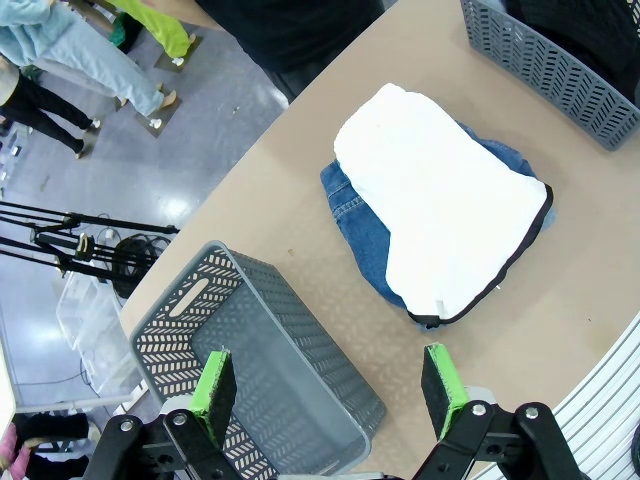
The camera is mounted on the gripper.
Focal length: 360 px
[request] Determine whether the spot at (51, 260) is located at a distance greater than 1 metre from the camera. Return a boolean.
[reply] true
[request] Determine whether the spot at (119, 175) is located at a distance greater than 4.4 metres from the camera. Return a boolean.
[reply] false
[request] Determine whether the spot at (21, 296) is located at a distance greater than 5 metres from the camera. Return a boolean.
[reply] false
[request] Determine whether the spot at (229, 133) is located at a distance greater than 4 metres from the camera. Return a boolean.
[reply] false
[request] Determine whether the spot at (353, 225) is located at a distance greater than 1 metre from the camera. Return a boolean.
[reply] false
